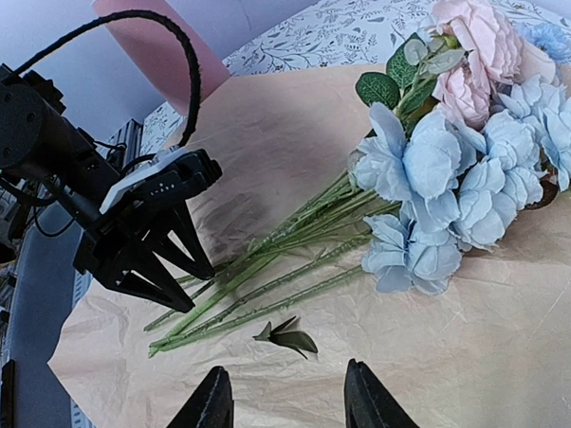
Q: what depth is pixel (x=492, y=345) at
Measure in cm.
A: 17 cm
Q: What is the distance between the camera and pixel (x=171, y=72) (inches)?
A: 18 in
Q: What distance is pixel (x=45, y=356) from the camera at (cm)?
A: 41 cm
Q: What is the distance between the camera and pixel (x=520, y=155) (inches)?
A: 6 in
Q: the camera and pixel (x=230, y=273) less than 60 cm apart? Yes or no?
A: yes
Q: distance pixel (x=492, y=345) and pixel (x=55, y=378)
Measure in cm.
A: 56 cm
